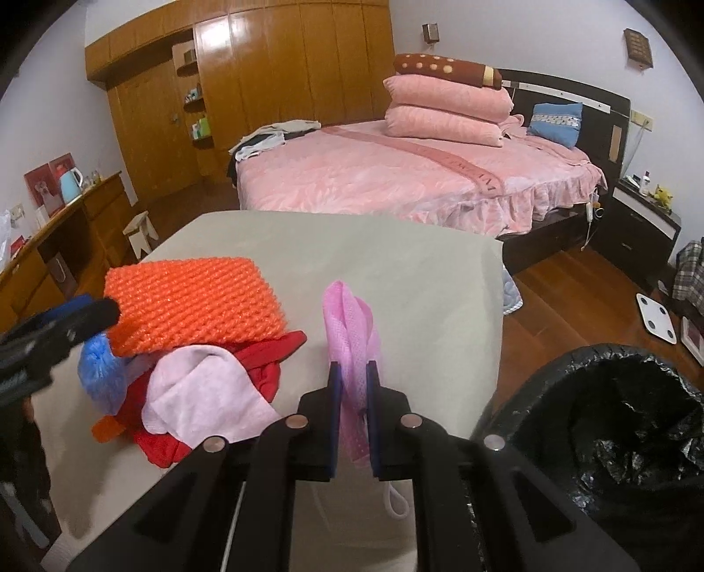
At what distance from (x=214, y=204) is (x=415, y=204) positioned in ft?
7.147

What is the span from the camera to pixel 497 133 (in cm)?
97.5

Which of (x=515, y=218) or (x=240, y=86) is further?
(x=240, y=86)

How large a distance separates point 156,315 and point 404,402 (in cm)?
17.1

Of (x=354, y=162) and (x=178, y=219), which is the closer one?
(x=354, y=162)

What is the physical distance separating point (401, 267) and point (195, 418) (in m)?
0.253

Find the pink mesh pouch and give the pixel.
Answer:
[350, 335]

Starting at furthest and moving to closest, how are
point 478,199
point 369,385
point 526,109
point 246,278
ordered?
point 526,109 > point 478,199 > point 246,278 > point 369,385

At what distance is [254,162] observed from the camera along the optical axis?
1057 mm

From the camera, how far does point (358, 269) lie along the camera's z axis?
307mm

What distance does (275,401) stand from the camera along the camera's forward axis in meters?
0.194

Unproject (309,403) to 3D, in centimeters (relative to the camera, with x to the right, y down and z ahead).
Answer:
(-1.5, 3.7, 9.0)

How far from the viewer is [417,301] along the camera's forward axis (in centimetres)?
26.0

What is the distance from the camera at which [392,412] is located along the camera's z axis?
0.086 metres

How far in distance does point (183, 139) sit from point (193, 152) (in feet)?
0.818

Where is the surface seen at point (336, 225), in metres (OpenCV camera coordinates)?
(-0.023, -0.112, 0.392)

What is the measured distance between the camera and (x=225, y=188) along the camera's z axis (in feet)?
8.096

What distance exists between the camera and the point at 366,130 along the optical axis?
1.433 m
